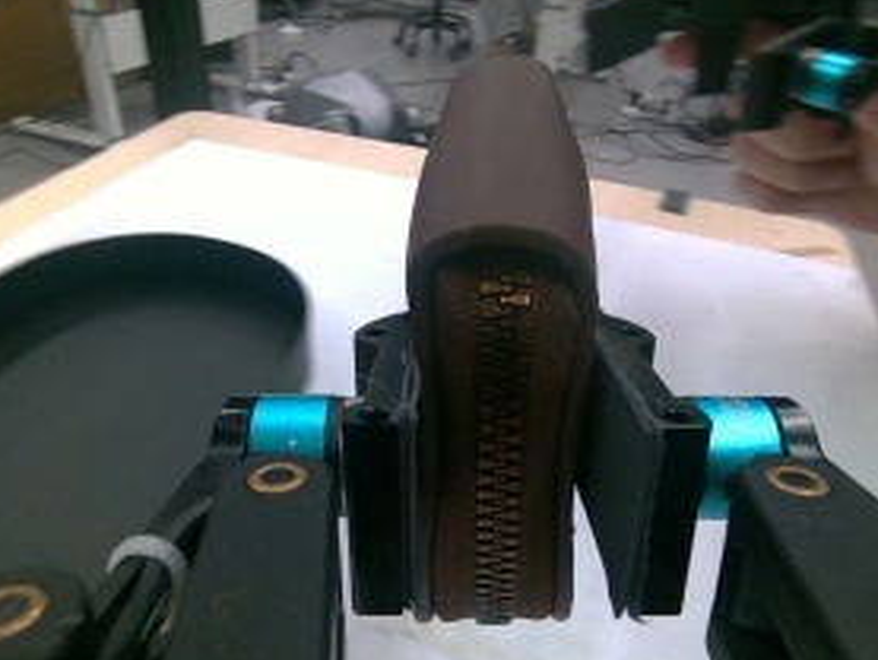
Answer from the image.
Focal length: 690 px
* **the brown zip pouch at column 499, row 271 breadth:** 21mm
